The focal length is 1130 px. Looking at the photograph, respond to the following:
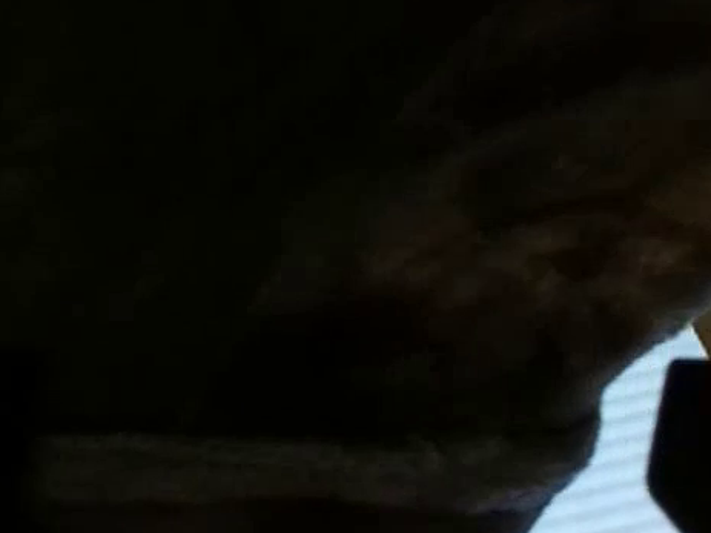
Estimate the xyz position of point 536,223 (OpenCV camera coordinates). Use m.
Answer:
(0.036, -0.009, 0.244)

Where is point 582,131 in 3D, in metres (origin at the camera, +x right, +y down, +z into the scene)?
(0.045, -0.027, 0.242)

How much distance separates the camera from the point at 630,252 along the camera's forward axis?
0.24m

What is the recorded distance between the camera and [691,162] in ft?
0.78

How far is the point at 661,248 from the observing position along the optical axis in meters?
0.24

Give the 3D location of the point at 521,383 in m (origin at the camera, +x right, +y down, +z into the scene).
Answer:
(0.033, 0.024, 0.244)

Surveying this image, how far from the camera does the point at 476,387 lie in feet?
0.80

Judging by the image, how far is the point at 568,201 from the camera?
24.3 cm

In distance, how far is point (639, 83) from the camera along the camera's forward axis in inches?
9.46

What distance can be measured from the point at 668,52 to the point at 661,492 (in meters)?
0.10

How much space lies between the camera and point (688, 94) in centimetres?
23.8

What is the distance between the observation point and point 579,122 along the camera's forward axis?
24.2cm

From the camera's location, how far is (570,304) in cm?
24.2
